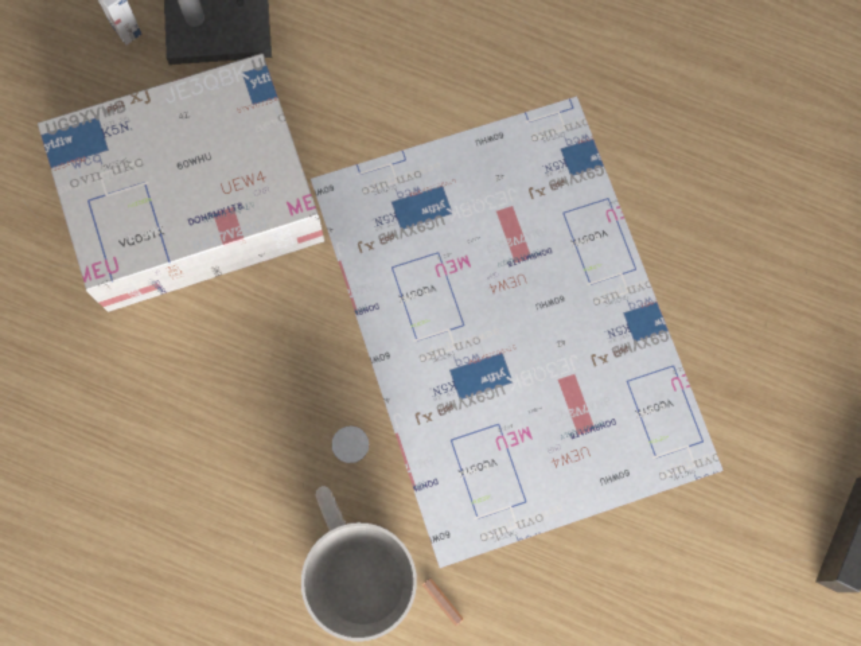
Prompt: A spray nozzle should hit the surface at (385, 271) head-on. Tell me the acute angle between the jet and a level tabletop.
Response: 90 deg.

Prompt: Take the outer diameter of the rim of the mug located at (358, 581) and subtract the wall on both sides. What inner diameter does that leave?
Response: 0.067m.

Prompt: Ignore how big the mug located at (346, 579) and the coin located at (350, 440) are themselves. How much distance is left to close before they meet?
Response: 0.038m.

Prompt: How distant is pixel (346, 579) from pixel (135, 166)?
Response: 0.317m.

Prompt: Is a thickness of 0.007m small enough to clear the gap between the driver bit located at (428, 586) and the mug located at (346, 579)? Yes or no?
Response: Yes.

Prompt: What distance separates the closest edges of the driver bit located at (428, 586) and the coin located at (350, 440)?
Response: 0.094m.

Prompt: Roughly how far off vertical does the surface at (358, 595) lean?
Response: 90 deg.

